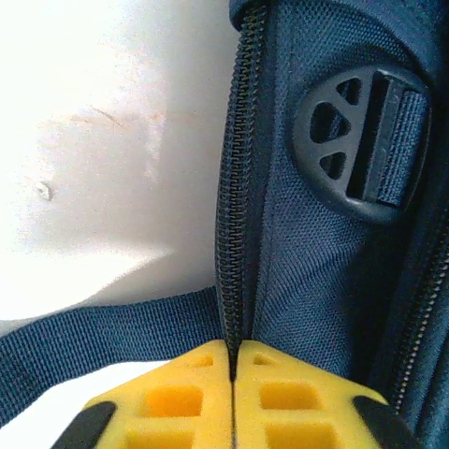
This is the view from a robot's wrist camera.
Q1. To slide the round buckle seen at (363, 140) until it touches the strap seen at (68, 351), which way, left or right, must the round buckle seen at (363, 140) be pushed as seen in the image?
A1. left

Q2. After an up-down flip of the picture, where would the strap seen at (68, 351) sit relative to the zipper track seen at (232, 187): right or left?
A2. left

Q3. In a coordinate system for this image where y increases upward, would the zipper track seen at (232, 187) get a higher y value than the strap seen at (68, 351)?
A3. yes

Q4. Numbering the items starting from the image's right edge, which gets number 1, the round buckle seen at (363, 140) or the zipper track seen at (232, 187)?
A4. the round buckle

